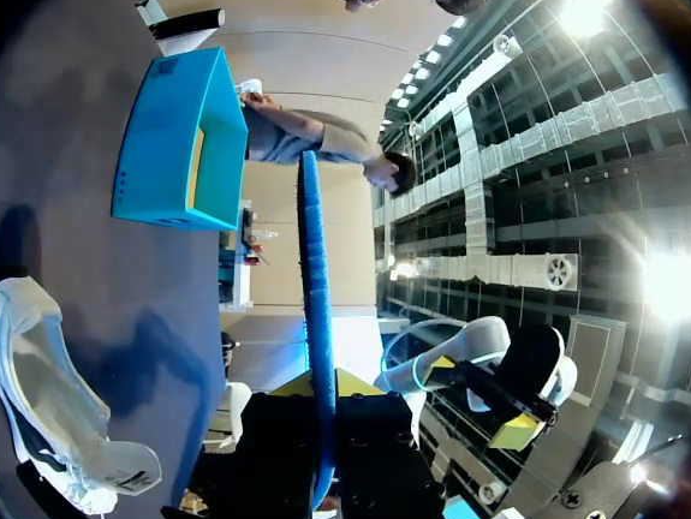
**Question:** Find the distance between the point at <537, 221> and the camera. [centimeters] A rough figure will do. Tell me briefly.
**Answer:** From the lens, the point at <537, 221> is about 306 centimeters away.

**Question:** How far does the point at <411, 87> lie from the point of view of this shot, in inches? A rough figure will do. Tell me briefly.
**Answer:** Looking through the camera, the point at <411, 87> is about 196 inches away.

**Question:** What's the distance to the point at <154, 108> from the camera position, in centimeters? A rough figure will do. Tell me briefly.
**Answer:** The estimated depth of the point at <154, 108> from the camera is 26 centimeters.

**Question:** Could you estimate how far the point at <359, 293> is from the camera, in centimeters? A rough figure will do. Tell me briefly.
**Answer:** Measured from the camera, the point at <359, 293> is 246 centimeters away.

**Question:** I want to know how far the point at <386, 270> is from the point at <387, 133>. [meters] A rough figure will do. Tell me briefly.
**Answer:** The distance of the point at <386, 270> from the point at <387, 133> is about 3.78 meters.

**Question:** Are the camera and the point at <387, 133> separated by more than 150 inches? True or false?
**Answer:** true

